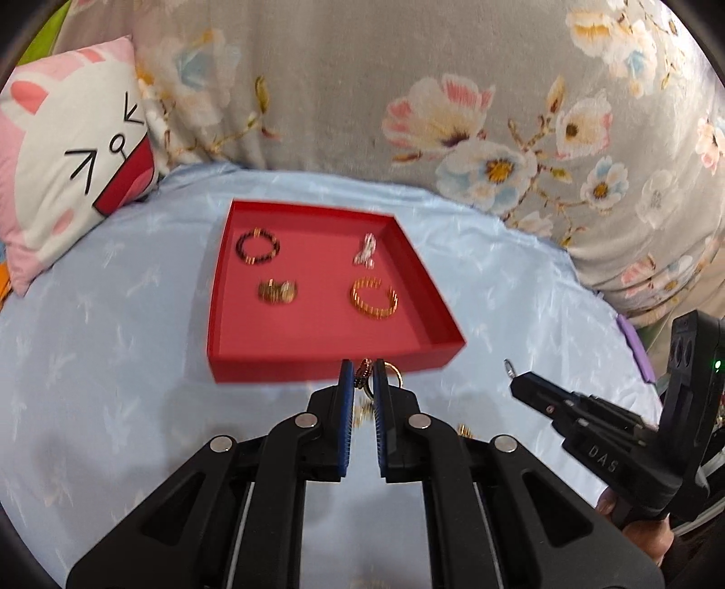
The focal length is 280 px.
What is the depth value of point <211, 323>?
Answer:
20.2 cm
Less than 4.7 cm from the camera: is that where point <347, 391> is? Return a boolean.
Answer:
False
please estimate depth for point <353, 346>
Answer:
28.7 cm
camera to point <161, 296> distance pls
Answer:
24.6 cm
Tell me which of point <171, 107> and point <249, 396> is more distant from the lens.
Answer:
Point <171, 107>
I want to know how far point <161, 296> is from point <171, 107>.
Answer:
39.5 cm
